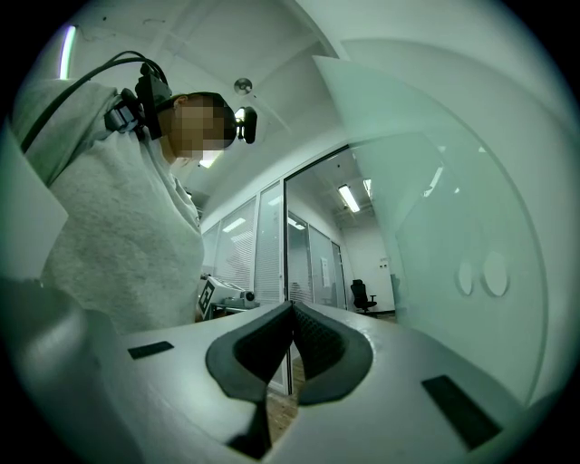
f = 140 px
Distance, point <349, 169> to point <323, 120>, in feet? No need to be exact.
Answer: Approx. 6 ft.
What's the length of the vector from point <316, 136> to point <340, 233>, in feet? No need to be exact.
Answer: Approx. 12 ft.
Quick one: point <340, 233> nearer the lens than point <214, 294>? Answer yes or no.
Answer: No.
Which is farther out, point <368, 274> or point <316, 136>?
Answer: Point <368, 274>.
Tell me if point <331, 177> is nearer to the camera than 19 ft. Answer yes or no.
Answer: Yes.
